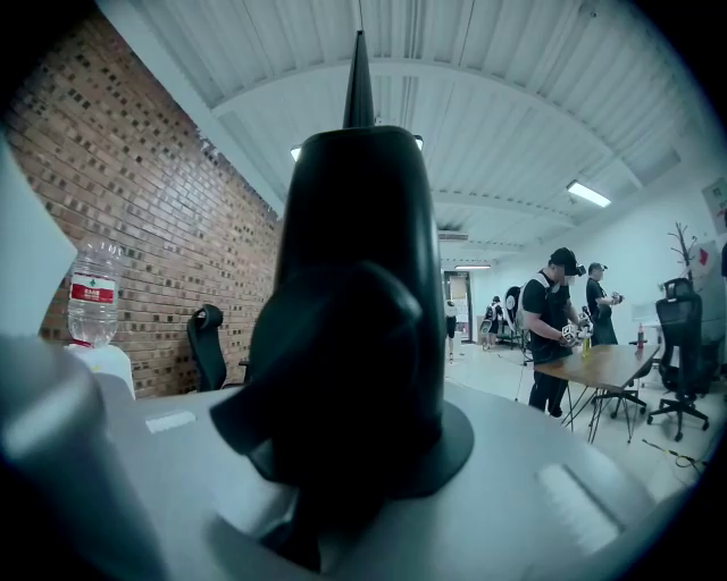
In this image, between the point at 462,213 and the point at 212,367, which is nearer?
the point at 212,367

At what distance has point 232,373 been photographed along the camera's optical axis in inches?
48.91

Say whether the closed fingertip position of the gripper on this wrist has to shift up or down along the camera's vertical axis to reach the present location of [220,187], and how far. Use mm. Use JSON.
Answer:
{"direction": "up", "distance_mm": 887}

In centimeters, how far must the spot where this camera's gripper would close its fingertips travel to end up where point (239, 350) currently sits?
180.3

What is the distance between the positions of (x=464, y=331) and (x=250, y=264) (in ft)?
17.327

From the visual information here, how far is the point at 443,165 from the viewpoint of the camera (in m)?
1.633

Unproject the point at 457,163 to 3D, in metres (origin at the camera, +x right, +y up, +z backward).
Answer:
(1.105, 1.425, -1.579)

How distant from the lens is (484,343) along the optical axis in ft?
13.452

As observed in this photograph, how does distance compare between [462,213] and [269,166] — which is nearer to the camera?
[269,166]

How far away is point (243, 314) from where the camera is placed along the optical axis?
1483 millimetres

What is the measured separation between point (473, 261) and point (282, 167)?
493.6cm

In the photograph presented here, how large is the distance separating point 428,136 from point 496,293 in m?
4.571

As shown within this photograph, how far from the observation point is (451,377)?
2.332 m

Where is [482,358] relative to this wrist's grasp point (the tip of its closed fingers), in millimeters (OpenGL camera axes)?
(2650, -1509, -3042)

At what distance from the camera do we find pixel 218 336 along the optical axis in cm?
115.3

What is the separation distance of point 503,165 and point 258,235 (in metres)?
2.963

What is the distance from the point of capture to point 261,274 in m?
1.773

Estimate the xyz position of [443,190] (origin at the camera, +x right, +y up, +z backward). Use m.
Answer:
(1.138, 1.349, -2.064)

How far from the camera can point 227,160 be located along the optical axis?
42.09 inches

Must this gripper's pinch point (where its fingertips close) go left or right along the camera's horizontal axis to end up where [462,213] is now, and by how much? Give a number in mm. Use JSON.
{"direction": "right", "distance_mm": 1708}

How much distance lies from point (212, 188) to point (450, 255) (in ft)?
15.788

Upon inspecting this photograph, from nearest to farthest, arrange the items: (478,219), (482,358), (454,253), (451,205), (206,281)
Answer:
(206,281), (451,205), (478,219), (482,358), (454,253)

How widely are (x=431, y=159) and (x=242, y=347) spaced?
9.225ft

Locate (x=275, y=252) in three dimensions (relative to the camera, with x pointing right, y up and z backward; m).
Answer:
(-1.097, 0.440, -2.029)

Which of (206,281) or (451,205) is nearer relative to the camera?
(206,281)

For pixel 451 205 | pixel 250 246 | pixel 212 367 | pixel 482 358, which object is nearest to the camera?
pixel 212 367

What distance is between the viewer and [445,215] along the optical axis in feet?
8.604
